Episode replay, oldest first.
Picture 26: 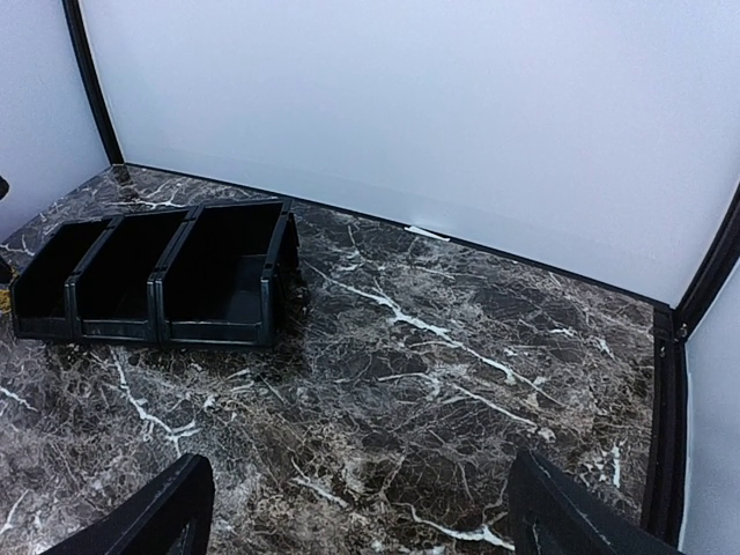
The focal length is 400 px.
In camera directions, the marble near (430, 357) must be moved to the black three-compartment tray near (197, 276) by 10.0 inches left, 3.0 inches up and 2.6 inches forward.
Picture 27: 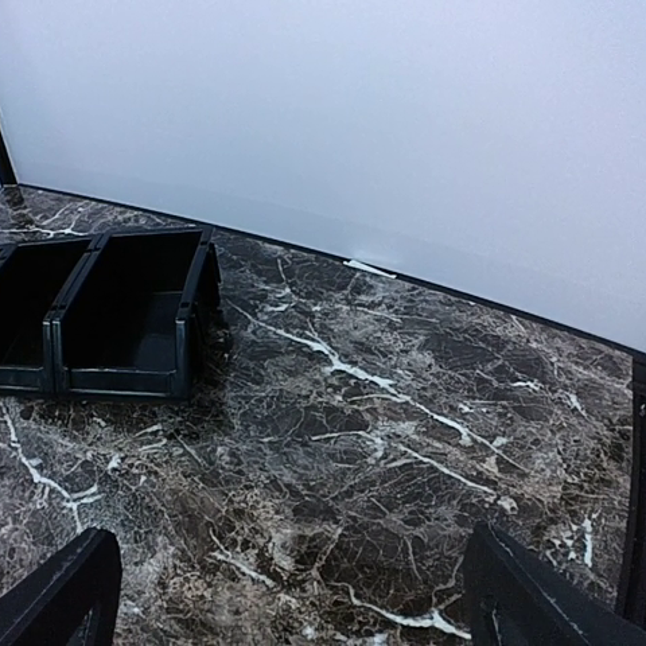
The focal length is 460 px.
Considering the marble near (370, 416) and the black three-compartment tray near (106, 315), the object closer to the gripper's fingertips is the marble.
